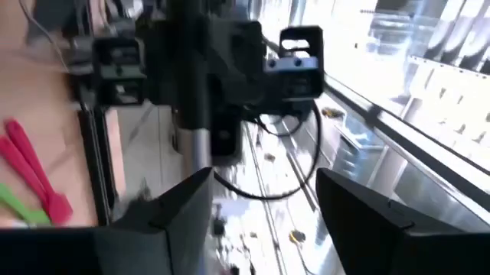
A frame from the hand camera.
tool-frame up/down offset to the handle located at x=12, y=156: 8 centimeters down
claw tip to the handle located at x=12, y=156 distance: 37 centimeters
